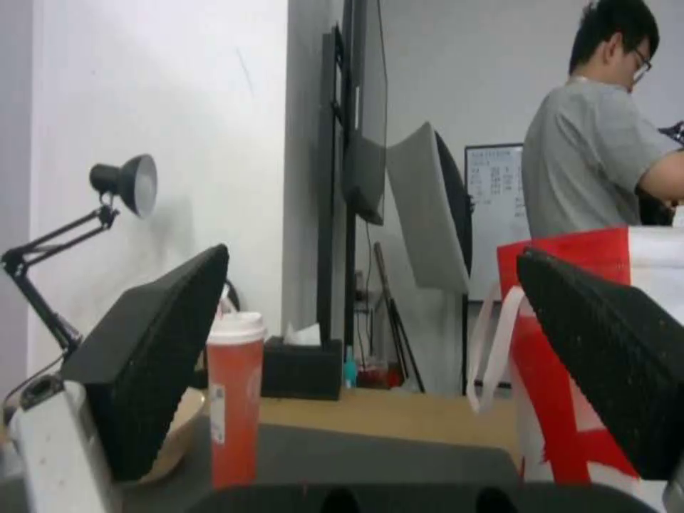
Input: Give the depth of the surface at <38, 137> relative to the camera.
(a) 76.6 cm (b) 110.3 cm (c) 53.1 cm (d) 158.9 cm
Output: b
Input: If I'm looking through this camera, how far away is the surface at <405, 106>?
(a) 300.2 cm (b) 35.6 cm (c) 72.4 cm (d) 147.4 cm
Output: a
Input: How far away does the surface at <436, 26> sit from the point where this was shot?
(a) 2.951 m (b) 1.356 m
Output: a
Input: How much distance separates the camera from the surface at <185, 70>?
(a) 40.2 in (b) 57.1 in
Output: a
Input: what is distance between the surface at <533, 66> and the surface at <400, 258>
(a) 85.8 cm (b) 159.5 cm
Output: b
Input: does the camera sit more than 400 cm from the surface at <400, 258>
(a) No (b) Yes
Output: a
